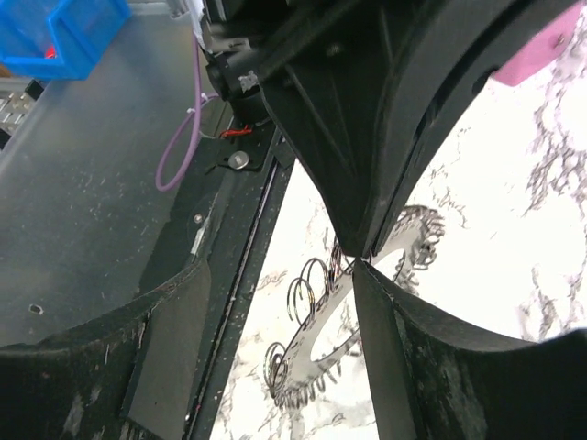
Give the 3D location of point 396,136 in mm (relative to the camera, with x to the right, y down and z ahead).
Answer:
(28, -24, 100)

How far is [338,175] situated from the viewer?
0.136 meters

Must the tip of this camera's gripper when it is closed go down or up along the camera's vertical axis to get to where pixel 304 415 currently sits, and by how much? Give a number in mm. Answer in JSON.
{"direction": "down", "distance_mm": 174}

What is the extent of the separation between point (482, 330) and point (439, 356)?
0.85 inches

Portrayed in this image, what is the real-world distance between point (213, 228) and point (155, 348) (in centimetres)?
39.3

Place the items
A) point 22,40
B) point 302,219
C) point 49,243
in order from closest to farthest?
point 302,219 → point 49,243 → point 22,40

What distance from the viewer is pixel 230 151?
20.59 inches

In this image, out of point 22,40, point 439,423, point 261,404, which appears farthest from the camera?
point 22,40

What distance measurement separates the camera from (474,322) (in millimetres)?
366

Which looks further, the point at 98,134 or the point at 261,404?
the point at 98,134

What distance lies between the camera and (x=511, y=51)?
0.092m

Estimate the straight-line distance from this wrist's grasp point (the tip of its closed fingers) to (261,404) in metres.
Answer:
0.280

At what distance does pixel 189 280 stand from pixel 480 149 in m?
0.441

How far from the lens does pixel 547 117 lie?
45.4 centimetres

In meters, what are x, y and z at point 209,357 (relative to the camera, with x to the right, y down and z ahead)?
(-0.098, 0.153, 0.406)

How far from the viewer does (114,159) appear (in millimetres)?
569

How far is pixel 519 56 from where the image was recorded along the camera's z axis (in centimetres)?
45.3

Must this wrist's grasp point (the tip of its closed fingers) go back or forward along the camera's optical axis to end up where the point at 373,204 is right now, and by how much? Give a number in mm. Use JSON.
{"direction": "back", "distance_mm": 27}

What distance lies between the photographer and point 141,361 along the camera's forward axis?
83mm

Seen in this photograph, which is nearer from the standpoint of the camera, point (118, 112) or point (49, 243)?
point (49, 243)

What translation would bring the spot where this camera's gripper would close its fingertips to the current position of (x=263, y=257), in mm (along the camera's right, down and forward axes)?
(-34, 24, 299)

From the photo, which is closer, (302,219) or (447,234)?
(447,234)

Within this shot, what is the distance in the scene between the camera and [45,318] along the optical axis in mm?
463

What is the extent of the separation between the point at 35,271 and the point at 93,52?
0.431 metres

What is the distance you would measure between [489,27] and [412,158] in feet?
0.131

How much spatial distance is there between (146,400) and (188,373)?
34 mm

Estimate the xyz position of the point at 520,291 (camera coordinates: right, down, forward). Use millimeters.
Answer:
(233, 72, 369)
